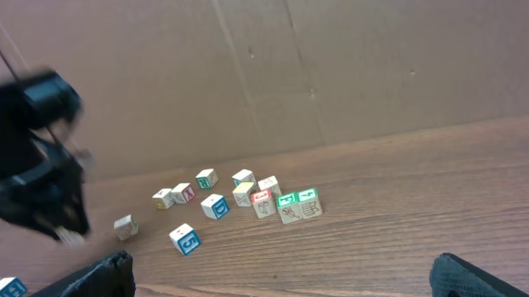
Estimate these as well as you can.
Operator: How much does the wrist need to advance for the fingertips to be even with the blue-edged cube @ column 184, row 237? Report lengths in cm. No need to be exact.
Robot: 28 centimeters
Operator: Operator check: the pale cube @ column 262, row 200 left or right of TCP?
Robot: Left
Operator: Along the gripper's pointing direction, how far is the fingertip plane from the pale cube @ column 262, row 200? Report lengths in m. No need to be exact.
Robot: 0.32 meters
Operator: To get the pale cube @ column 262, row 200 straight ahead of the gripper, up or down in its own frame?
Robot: Down
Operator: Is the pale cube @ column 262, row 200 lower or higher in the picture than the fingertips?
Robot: Higher
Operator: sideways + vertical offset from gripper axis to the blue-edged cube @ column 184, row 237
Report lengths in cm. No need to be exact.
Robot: 16 centimeters to the left, then 22 centimeters down
